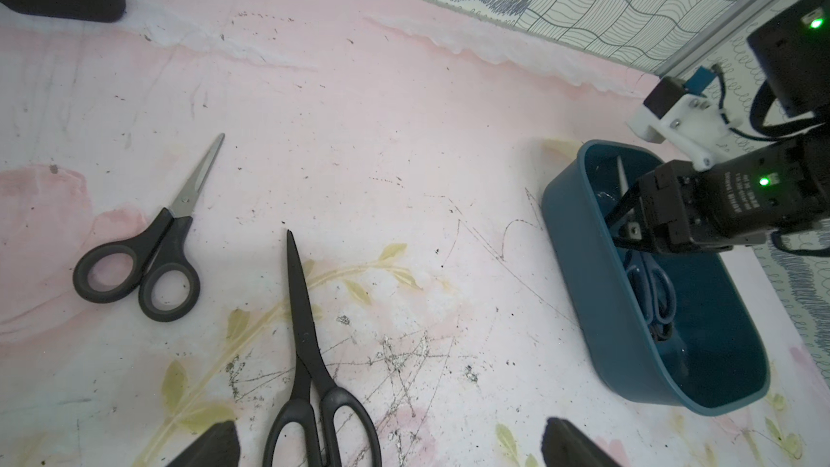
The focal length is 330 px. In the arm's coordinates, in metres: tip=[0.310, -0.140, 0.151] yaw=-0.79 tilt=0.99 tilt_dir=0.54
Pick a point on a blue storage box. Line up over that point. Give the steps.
Blue storage box: at (703, 371)
Where the gripper would land: (321, 437)
Gap right in the picture ≈ 0.377 m
Gap up in the picture ≈ 0.055 m
Picture right, in the arm's axes = (cos(yaw), sin(yaw)) = (cos(-0.79), sin(-0.79)) = (0.704, -0.710)
Picture up, in the arm's axes = (-sin(yaw), cos(yaw)) = (0.710, 0.704)
Move = gap right × picture right + gap up × picture up = 0.377 × (0.704, -0.710) + 0.055 × (0.710, 0.704) = (0.304, -0.229) m
New position = tip + move = (0.310, -0.140) + (0.304, -0.229) = (0.614, -0.369) m
Distance to move = √(0.304² + (-0.229)²) = 0.381 m
Lined up already (within 0.02 m)? 0.381 ≥ 0.02, so no
